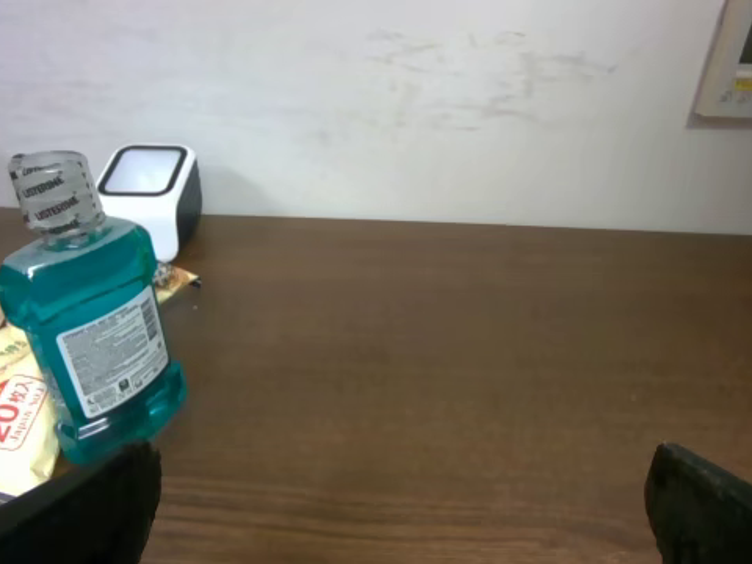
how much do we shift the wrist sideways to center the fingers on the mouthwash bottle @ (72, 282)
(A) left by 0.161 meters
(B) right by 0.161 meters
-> (A)
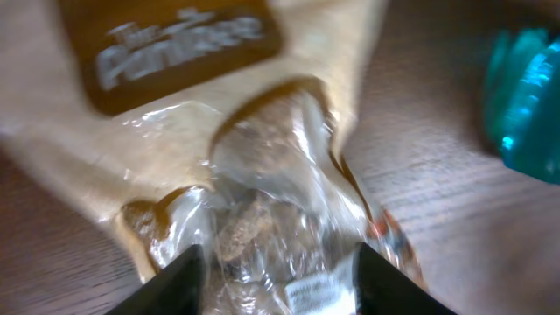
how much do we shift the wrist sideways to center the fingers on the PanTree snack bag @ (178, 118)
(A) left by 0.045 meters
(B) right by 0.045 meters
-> (A)
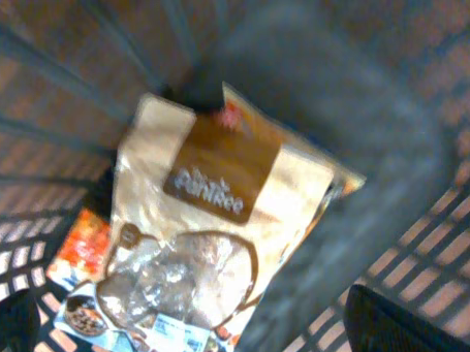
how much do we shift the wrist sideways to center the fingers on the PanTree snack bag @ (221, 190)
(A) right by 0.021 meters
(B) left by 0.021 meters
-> (A)
